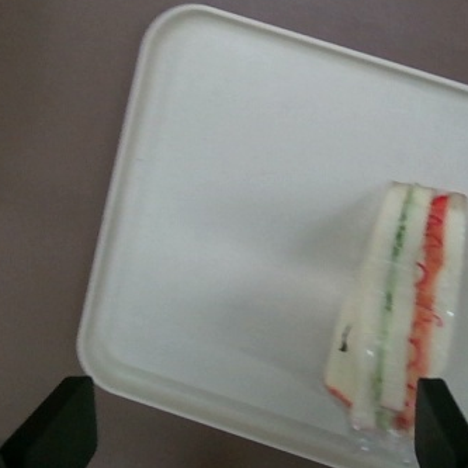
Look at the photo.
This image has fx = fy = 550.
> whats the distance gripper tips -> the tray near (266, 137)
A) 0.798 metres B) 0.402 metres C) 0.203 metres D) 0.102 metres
C)
